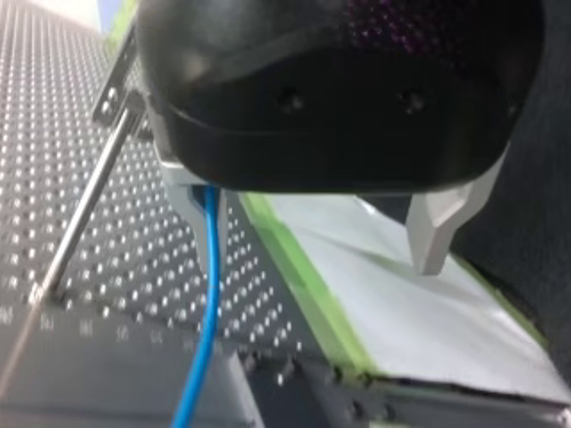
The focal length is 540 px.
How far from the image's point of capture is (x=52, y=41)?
2.225 ft

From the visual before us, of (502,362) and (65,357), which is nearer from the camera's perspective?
(65,357)

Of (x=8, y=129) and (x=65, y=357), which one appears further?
(x=8, y=129)

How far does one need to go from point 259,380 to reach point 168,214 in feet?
0.591

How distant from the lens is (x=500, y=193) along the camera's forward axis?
85.4 cm

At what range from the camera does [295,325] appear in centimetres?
40.1

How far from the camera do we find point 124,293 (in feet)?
1.072

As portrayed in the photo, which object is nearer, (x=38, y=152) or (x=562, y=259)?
(x=38, y=152)

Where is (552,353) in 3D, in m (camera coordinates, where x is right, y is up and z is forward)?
(0.316, -0.166, 0.642)

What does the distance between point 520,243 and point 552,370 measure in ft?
0.736

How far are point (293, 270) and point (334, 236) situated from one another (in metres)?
0.153

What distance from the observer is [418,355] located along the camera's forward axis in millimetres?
472

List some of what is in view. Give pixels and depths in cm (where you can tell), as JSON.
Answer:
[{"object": "thin upright post", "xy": [90, 209], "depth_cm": 27.7}, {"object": "cable", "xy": [211, 304]}]

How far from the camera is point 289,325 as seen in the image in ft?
1.302

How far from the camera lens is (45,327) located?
271mm

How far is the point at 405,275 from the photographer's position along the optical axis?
65.7 cm

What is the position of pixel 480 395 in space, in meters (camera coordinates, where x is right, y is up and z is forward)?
(0.175, -0.163, 0.486)

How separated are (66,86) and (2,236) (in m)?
0.309
